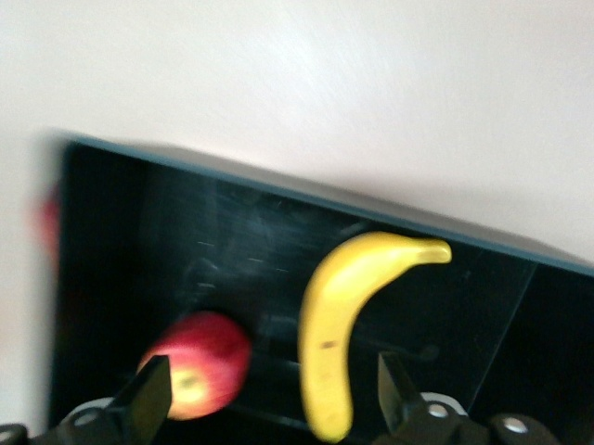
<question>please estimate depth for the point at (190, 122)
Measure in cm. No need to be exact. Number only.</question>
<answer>27</answer>
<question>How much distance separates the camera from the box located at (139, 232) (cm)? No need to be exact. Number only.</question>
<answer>29</answer>
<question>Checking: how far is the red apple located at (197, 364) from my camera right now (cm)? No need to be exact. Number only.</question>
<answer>25</answer>
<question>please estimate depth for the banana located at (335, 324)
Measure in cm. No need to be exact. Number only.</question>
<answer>25</answer>
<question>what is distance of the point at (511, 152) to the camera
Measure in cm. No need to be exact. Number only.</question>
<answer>25</answer>
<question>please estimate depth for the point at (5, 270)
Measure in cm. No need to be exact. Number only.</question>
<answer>32</answer>
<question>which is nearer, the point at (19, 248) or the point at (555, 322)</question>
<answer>point at (555, 322)</answer>
